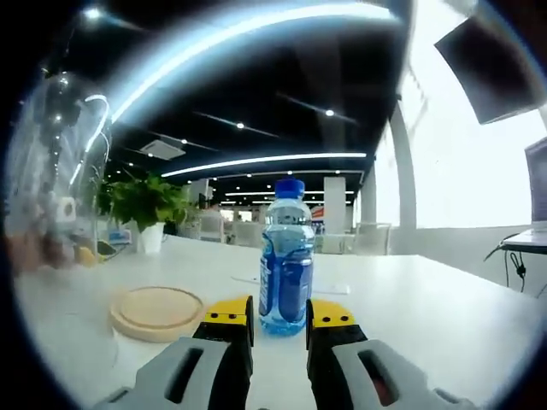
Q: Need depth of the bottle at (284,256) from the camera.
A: Roughly 0.20 m.
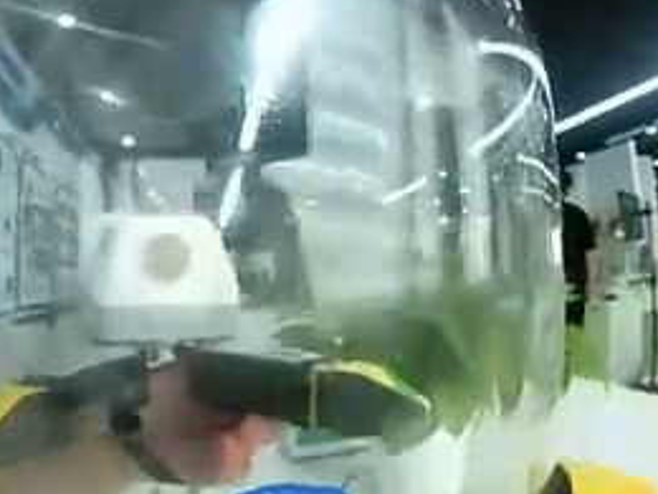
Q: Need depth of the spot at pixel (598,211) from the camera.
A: Roughly 4.22 m.
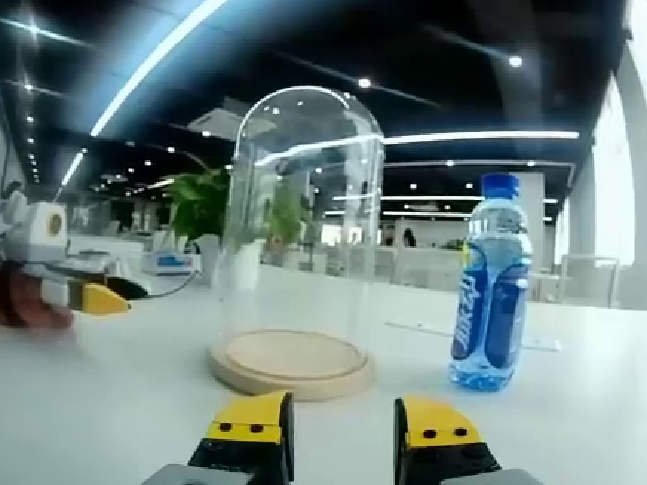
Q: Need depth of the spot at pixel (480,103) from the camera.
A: Roughly 3.09 m.
